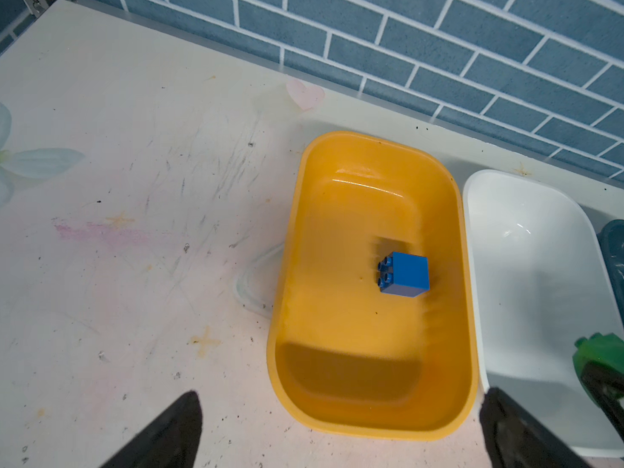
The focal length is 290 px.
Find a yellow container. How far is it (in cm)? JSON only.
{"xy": [371, 355], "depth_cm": 27.1}
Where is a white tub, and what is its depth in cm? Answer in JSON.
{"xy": [542, 290], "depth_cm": 34.2}
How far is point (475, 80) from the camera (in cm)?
39.5
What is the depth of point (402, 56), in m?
0.387
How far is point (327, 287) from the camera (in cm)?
28.8
